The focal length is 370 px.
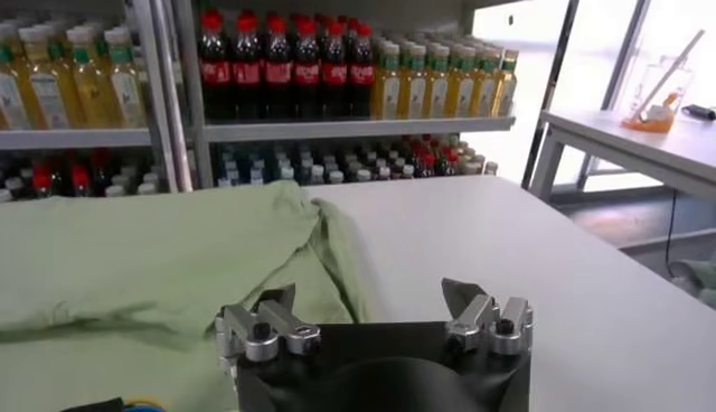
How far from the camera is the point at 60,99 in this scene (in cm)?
77.9

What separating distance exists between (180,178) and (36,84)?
337mm

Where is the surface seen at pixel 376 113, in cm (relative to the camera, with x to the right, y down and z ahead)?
(3.7, -26.3, 101.0)

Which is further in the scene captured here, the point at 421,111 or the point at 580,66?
the point at 580,66

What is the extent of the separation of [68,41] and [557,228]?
1018mm

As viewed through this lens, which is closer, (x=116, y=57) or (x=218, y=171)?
(x=116, y=57)

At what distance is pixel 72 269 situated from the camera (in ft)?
0.95

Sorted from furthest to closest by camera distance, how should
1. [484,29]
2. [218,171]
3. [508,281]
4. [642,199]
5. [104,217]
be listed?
[642,199], [484,29], [218,171], [104,217], [508,281]

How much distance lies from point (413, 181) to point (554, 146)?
66.2 centimetres

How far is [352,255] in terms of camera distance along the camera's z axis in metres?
0.33

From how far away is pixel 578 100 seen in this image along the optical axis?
6.409 feet

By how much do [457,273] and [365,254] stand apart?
0.08m

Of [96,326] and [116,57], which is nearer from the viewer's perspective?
[96,326]

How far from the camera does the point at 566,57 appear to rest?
181.0 cm

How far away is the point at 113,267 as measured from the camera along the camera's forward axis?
297 mm

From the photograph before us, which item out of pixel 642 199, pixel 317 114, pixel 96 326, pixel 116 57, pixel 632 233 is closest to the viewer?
pixel 96 326

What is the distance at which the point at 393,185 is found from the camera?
0.47 metres

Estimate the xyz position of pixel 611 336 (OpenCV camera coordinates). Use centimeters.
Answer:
(17.9, 9.1, 26.5)

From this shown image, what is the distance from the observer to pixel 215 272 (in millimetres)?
300

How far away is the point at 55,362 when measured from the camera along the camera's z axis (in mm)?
220

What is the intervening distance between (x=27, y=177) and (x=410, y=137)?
41.53 inches

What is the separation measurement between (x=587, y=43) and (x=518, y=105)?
500 mm

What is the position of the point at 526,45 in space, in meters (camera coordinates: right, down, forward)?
(0.716, -0.720, 1.611)
